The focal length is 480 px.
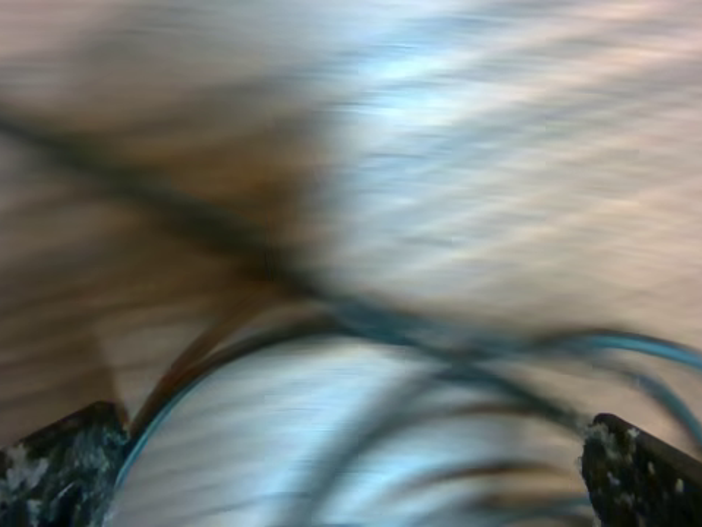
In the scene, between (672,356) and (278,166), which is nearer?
(278,166)

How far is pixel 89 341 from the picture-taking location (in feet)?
0.310

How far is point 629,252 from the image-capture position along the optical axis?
0.114 meters

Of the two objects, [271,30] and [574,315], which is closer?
[271,30]

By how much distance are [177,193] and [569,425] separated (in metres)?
0.111

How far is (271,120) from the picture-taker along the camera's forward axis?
3.61 inches

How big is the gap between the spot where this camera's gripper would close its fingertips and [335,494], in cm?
2.8

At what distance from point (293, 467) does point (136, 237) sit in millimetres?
62

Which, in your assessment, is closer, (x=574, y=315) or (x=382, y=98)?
(x=382, y=98)

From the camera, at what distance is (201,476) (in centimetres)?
10.6

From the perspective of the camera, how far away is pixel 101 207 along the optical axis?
3.52 inches

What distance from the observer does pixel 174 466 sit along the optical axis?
4.10 inches

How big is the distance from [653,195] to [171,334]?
11.4cm

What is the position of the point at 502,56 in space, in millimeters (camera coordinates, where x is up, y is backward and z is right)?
(43, -97, 31)

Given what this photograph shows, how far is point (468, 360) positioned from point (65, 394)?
8.7 cm

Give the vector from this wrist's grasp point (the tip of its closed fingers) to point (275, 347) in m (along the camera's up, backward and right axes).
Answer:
(0.016, -0.007, -0.017)

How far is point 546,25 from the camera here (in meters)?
0.097

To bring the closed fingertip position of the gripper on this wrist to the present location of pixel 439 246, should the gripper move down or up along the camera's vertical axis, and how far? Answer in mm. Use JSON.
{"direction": "up", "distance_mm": 38}

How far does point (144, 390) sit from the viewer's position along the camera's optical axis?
0.099 m

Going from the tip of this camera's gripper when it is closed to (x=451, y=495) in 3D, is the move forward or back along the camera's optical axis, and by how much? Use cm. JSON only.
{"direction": "forward", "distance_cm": 2.5}

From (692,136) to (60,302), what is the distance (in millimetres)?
143

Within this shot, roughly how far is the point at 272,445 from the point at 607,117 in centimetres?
10.5

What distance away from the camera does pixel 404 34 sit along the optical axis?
0.304 feet

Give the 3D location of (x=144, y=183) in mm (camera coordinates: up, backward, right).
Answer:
(15, -90, -39)

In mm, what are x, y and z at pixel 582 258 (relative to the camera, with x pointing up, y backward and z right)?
(1, -112, 55)
